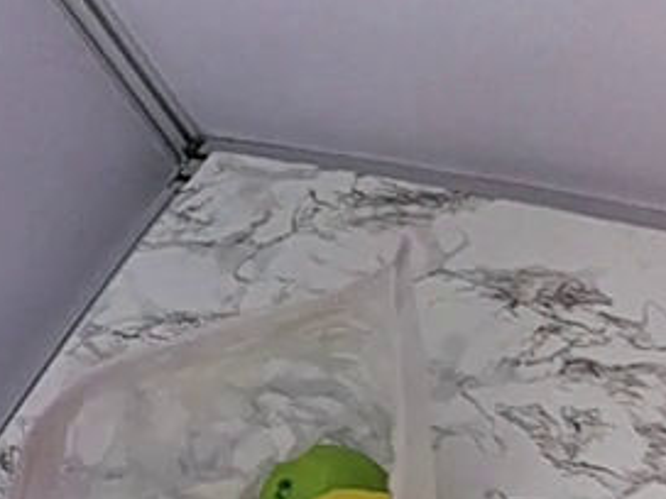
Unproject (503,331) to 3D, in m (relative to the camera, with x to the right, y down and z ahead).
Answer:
(0.111, 0.053, 0.541)

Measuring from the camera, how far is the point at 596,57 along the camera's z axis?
0.498 metres

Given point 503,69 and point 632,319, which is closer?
point 632,319

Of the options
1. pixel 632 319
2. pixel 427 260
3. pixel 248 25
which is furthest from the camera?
pixel 248 25

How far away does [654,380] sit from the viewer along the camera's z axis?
18.57 inches

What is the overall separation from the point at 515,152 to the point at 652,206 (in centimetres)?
11.1

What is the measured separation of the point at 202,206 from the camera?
77.2 centimetres

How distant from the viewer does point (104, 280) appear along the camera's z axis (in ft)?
2.525

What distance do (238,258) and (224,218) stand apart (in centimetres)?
5.7

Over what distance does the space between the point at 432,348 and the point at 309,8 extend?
268 mm

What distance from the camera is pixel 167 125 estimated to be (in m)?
0.850

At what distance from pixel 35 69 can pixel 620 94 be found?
1.689 ft

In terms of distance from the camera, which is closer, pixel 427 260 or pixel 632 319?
pixel 632 319

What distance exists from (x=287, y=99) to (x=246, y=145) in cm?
9.3

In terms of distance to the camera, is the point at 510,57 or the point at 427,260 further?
the point at 427,260

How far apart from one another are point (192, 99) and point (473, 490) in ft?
1.655

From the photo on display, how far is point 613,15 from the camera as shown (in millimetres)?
465

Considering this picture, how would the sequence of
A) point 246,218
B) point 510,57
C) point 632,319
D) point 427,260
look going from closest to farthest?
point 632,319 < point 510,57 < point 427,260 < point 246,218

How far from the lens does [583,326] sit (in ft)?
1.700

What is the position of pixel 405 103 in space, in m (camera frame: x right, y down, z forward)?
(0.055, -0.113, 0.649)

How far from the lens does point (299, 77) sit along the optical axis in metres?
0.700

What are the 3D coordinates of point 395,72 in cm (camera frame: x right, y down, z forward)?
(4.6, -13.3, 62.2)

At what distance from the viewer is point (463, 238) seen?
60.8 centimetres
